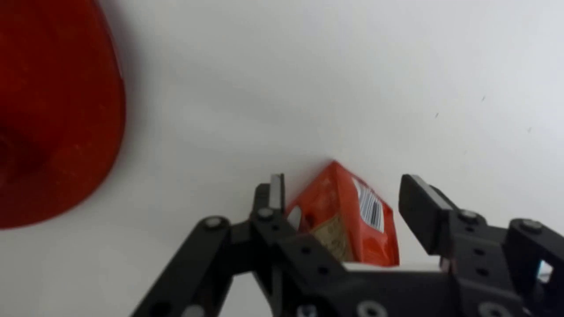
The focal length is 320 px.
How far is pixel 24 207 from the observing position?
25.2cm

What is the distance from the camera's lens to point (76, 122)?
216 mm

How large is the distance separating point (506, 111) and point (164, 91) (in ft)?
0.791

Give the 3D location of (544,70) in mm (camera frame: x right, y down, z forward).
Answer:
(177, -60, 219)

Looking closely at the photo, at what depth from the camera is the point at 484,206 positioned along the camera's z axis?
0.284 meters

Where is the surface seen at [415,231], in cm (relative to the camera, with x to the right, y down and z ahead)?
(6.5, 3.5, 15.7)

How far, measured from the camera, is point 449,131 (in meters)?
0.242

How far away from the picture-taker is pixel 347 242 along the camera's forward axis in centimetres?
19.1

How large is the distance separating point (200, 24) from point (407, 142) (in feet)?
0.548

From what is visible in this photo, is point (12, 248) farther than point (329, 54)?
Yes

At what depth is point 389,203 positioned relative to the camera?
277mm

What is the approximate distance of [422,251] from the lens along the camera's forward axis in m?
0.306

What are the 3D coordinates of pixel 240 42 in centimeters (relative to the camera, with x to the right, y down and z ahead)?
(-2.6, -7.2, 19.8)

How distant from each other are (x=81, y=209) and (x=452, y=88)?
0.299 m

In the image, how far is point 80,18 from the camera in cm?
17.9

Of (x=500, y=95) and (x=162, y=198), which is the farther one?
(x=162, y=198)

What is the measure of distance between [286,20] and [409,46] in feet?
0.261

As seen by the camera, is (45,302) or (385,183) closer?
(385,183)

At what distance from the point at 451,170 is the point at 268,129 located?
153 mm

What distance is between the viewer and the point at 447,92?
0.736 ft

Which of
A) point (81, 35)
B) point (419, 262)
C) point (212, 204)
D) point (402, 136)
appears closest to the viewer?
point (81, 35)

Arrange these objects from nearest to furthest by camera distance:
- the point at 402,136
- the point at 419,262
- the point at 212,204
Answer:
the point at 402,136 → the point at 212,204 → the point at 419,262

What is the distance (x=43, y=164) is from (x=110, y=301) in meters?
0.176
